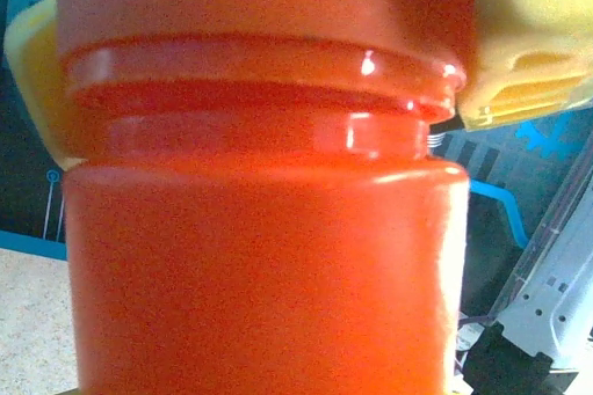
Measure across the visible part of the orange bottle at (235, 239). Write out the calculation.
Real size: about 4.8 cm
Opposite edges: (67, 239), (463, 239)
Apparent size = 463 - 67 = 396 px
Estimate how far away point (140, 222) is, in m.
0.047
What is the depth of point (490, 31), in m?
0.041
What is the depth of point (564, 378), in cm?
40.0
